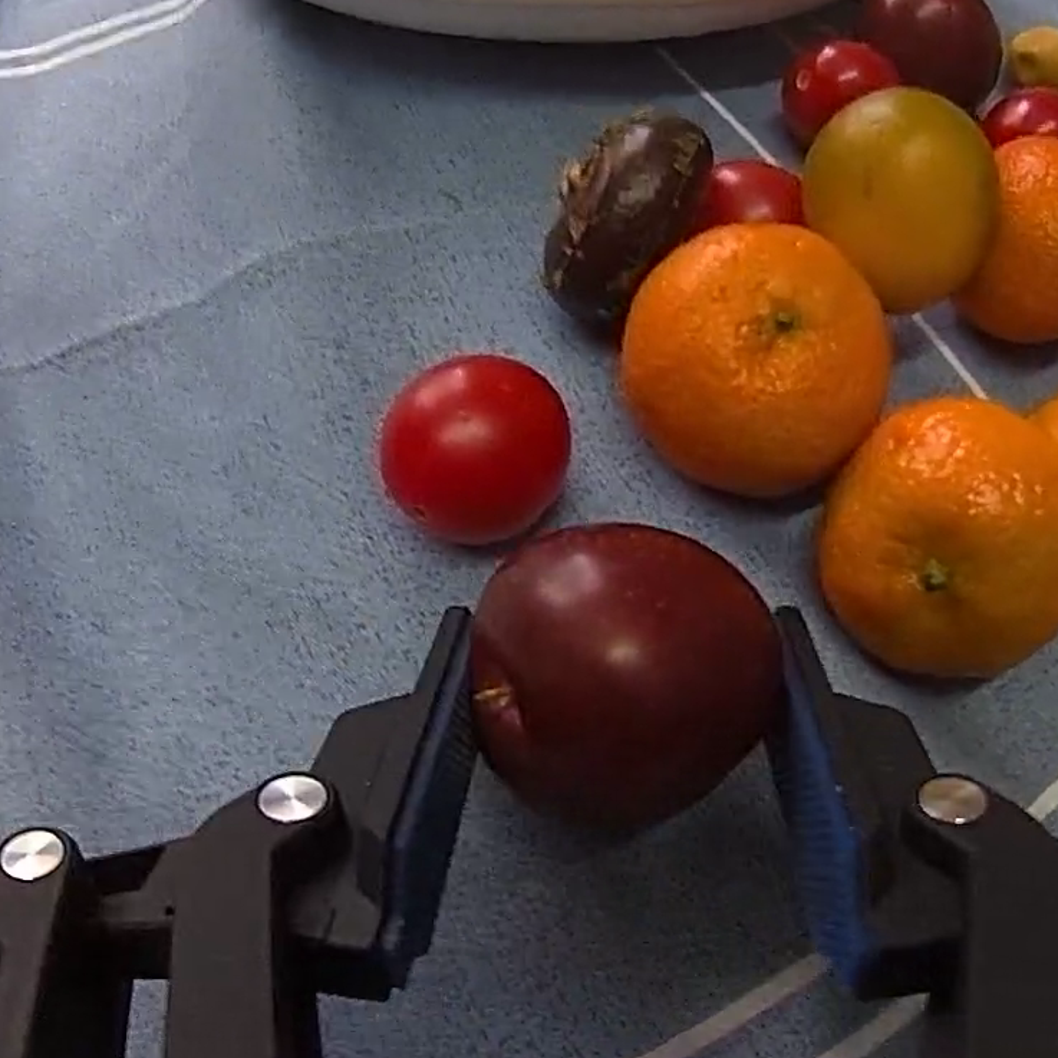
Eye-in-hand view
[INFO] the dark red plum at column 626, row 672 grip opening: 1.4 inches
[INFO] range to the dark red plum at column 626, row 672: 3.6 inches
